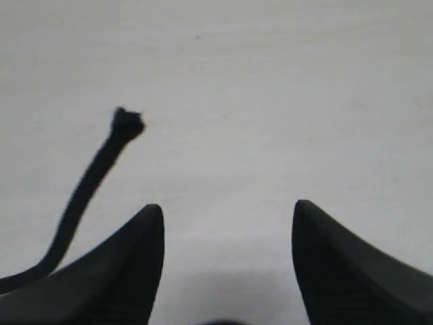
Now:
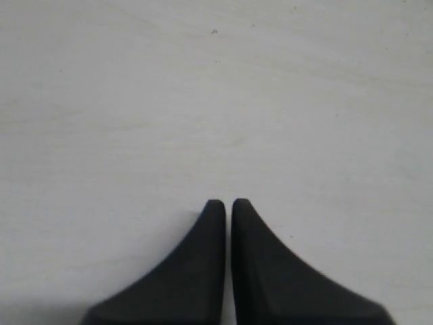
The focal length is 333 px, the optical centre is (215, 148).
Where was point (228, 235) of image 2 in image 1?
on the gripper
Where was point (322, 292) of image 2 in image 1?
on the gripper
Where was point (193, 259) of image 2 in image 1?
on the gripper
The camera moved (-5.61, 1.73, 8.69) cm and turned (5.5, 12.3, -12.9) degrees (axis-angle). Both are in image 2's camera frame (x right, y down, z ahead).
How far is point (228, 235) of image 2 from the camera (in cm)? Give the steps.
Match in image 1: it moves with the camera, so can't triangulate
Depth ≈ 12.5 cm
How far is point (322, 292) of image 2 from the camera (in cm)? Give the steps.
Match in image 1: it moves with the camera, so can't triangulate
Depth ≈ 6.2 cm
